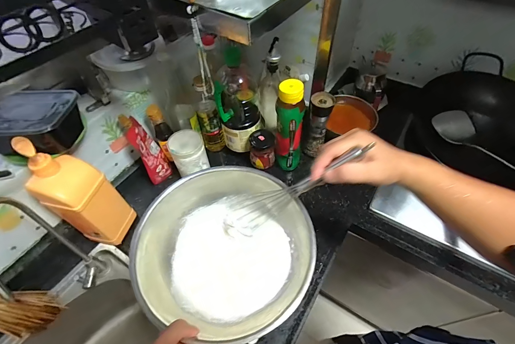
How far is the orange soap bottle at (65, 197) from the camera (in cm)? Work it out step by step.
Edges: (10, 142), (129, 229)
Real size ≈ 28.6 cm
Size in the image = √((129 - 10)² + (229 - 142)²) = 147 px
Focal length ≈ 270 px
Distance from the camera = focal length · real size / size in the image = 270 · 28.6 / 147 = 52.5 cm
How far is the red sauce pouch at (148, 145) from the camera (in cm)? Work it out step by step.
Edges: (123, 114), (162, 182)
Real size ≈ 19.1 cm
Size in the image = √((162 - 123)² + (182 - 114)²) = 78 px
Distance from the camera = focal length · real size / size in the image = 270 · 19.1 / 78 = 66.1 cm
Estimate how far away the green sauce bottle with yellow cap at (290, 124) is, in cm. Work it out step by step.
Edges: (291, 78), (289, 171)
Real size ≈ 22.6 cm
Size in the image = √((291 - 289)² + (171 - 78)²) = 93 px
Distance from the camera = focal length · real size / size in the image = 270 · 22.6 / 93 = 65.6 cm
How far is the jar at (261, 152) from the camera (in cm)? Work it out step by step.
Edges: (263, 128), (263, 170)
Real size ≈ 11.0 cm
Size in the image = 170 - 128 = 42 px
Distance from the camera = focal length · real size / size in the image = 270 · 11.0 / 42 = 70.7 cm
